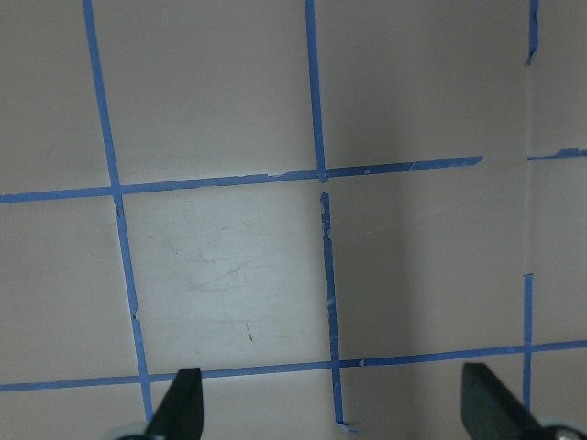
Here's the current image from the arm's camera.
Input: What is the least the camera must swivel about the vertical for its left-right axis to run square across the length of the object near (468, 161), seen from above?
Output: 85 degrees.
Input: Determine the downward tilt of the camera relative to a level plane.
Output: 80 degrees.
